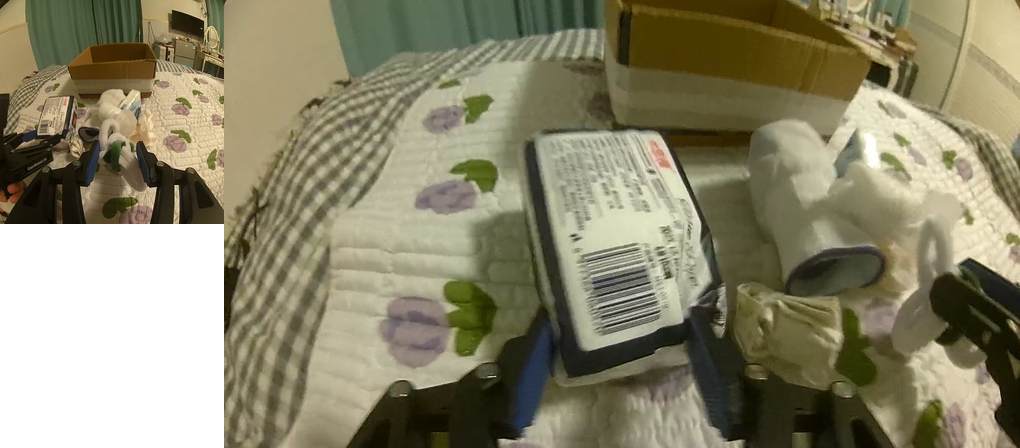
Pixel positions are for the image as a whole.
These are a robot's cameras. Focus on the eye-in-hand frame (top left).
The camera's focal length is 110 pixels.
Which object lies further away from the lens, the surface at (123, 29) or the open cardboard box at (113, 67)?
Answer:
the surface at (123, 29)
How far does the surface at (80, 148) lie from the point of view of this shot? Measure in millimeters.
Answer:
158 millimeters
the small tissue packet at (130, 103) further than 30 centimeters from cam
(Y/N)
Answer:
N
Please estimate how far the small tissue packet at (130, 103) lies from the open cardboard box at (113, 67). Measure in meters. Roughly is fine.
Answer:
0.10 meters
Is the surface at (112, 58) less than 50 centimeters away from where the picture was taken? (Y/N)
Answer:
Y
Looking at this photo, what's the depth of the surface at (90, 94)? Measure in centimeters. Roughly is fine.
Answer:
29 centimeters
